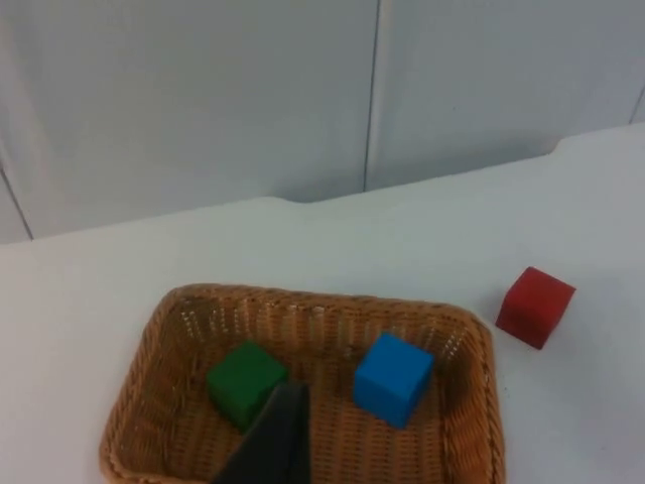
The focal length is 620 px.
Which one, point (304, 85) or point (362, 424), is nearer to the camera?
point (362, 424)

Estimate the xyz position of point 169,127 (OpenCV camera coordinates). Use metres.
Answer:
(-0.163, -0.131, 0.646)

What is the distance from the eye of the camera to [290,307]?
1.823 ft

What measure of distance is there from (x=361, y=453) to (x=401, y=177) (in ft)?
1.33

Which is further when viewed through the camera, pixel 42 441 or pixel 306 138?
pixel 306 138

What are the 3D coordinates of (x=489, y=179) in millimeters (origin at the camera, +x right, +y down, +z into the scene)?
(207, -93, 790)

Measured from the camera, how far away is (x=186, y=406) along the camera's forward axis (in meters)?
0.54

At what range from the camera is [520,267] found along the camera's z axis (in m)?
0.68

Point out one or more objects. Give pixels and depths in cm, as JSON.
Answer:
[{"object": "basket", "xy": [474, 383], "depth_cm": 51.0}]

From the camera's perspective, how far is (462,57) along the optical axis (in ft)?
2.32

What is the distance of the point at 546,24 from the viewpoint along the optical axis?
716 mm

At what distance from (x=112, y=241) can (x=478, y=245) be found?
16.18 inches

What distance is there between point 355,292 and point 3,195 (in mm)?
375

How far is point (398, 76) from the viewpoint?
0.70m

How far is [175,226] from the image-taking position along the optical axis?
712 mm

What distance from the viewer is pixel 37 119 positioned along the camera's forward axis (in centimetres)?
59.4

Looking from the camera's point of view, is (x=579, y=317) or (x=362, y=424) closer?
(x=362, y=424)

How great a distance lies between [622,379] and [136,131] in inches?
20.95
